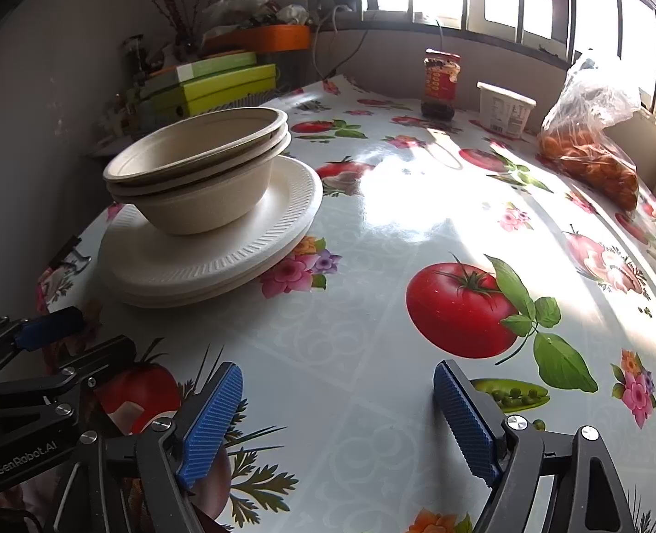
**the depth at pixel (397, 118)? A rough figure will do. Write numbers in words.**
forty-two centimetres

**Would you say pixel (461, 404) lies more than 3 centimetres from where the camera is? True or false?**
true

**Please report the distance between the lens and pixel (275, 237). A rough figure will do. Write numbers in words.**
fifteen centimetres

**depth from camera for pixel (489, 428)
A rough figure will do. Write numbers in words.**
six centimetres

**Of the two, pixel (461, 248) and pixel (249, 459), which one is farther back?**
pixel (461, 248)

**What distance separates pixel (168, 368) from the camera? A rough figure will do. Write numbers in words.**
twelve centimetres

